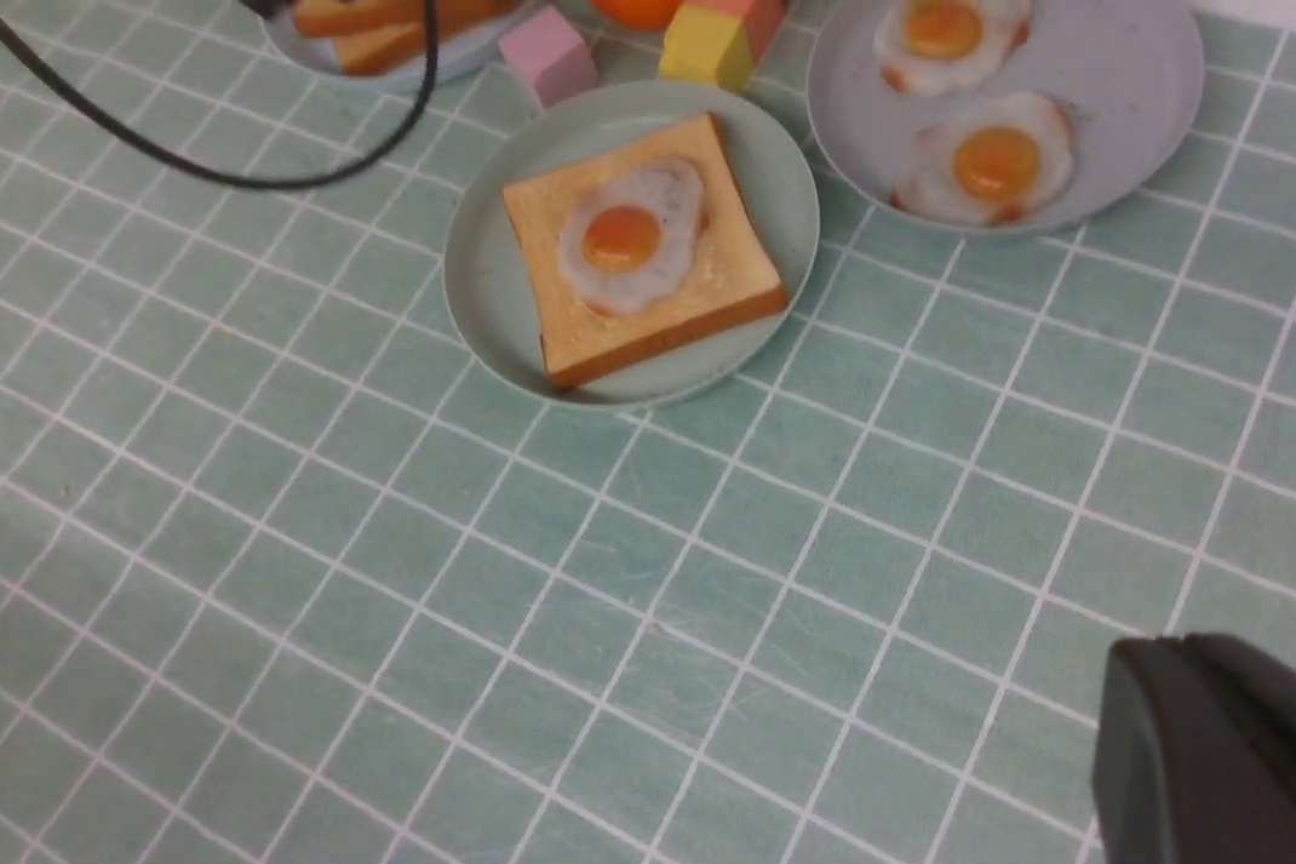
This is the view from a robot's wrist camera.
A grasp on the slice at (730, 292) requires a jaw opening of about 10.9 cm.
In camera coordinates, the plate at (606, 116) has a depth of 57.8 cm.
